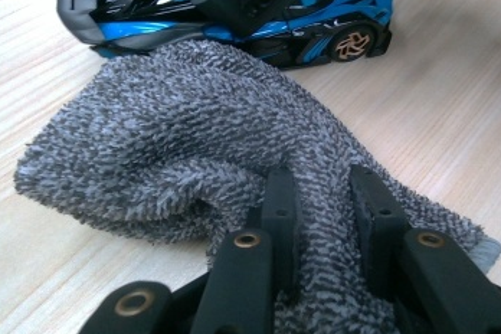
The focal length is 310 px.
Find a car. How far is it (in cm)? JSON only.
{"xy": [298, 32], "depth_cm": 13.8}
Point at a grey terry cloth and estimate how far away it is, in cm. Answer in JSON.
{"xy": [149, 160], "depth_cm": 7.9}
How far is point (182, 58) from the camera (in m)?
0.098
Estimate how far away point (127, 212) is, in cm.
7.7
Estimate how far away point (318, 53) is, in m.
0.152
